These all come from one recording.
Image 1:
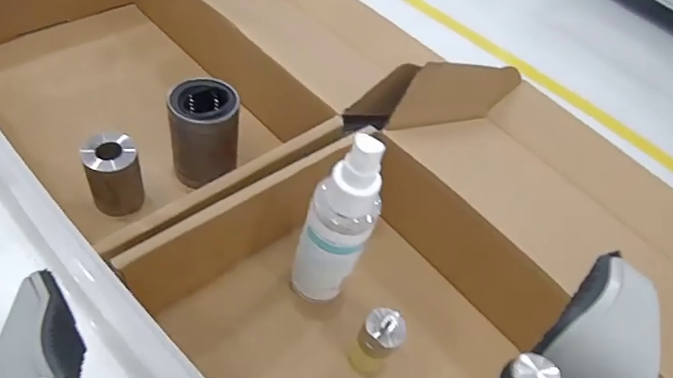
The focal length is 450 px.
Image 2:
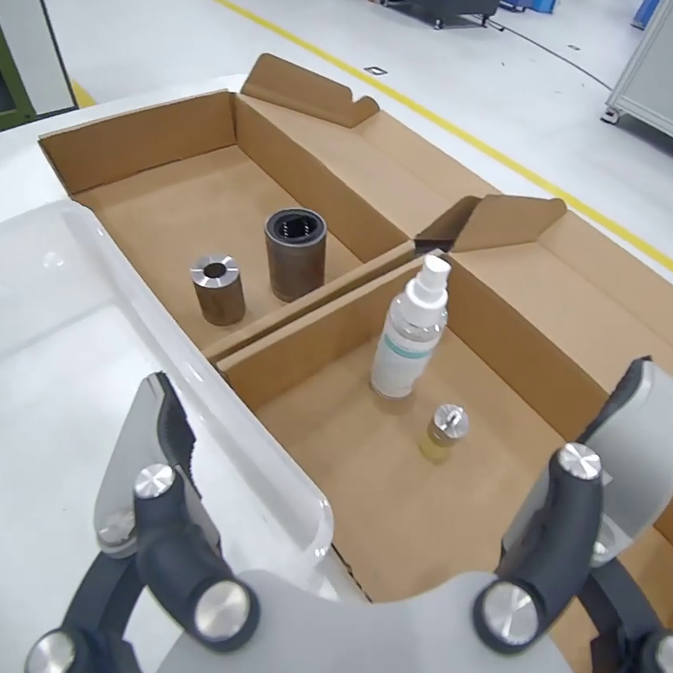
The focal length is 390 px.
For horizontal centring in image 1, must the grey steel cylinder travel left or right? right
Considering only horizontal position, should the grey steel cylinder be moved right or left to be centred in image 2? right
